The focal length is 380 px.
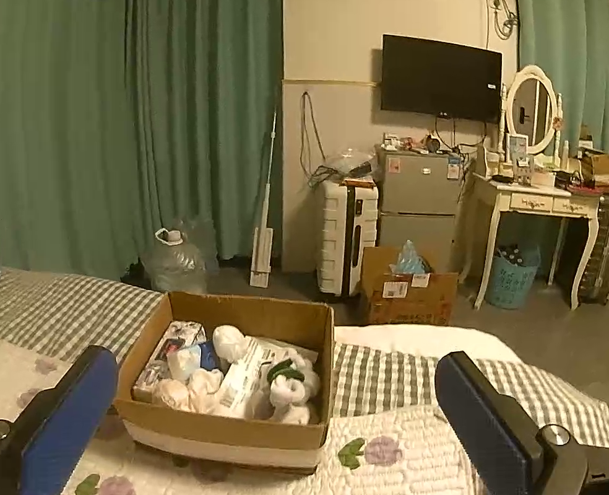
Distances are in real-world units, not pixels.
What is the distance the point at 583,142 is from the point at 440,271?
1.33 meters

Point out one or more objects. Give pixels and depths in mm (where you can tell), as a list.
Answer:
- water jug (177, 261)
- dressing table (539, 208): 1722 mm
- floor (495, 329)
- white suitcase (347, 236): 1857 mm

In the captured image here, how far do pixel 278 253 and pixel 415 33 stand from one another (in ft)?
5.17

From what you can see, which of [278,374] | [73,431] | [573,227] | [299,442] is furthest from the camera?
[573,227]

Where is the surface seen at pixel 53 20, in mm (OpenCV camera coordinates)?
(-1089, -1002, 1183)

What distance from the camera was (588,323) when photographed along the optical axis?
1.73 metres

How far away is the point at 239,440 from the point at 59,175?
1593 millimetres

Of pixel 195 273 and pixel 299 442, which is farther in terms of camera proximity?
pixel 195 273

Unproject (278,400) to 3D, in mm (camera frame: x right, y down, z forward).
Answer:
(-23, 149, 350)

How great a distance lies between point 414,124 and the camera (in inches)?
80.17

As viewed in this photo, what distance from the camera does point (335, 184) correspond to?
5.821 feet

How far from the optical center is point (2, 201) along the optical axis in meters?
1.08

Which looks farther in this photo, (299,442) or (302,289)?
(302,289)

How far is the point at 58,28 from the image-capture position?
1.23 metres

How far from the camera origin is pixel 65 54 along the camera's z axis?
1328mm

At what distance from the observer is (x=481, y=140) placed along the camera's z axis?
80.21 inches

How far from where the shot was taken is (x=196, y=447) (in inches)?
13.07

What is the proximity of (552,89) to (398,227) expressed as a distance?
1350mm
